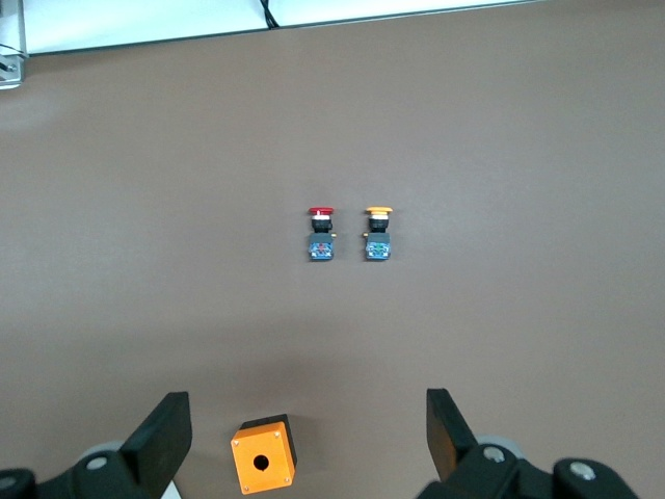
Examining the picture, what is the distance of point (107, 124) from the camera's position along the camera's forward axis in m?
0.631

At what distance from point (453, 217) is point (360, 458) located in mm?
393

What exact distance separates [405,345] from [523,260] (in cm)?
21.8

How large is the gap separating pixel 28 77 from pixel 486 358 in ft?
2.765

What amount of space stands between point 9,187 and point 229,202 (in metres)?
0.357

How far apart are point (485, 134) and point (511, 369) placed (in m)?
0.356

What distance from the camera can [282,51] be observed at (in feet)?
2.037

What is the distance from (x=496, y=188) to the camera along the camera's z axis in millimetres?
604

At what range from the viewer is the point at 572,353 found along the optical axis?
59.6 centimetres

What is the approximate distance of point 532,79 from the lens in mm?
603

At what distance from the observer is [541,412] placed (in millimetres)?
597

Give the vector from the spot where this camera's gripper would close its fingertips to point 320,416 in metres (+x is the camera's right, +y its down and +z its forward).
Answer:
(-0.011, 0.192, 0.448)

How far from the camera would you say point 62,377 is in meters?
0.629

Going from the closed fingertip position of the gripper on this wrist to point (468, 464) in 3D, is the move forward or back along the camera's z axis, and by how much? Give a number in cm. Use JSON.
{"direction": "back", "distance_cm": 6.2}

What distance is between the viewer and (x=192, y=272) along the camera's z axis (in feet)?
2.043

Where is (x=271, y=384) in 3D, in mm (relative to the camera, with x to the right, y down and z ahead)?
(-97, 204, 616)

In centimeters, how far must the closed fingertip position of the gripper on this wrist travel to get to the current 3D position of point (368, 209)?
45.2

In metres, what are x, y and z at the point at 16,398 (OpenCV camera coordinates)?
(-0.505, 0.234, 0.631)

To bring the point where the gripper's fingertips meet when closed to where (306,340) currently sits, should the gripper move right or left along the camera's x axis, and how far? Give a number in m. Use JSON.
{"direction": "left", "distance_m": 0.033}

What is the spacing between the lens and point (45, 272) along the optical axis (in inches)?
24.88

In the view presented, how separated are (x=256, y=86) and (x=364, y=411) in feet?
1.723

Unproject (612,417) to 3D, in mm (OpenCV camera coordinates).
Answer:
(413, 247, 593)
